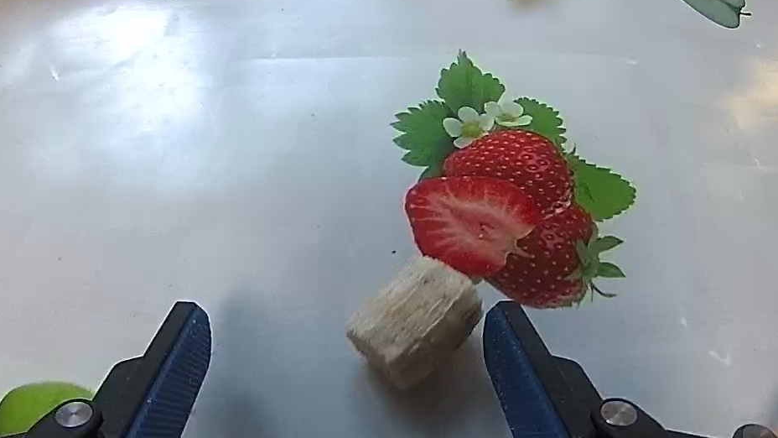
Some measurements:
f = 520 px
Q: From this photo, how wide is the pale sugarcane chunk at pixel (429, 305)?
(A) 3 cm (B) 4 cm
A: A
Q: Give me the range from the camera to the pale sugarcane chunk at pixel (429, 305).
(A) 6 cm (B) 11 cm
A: B
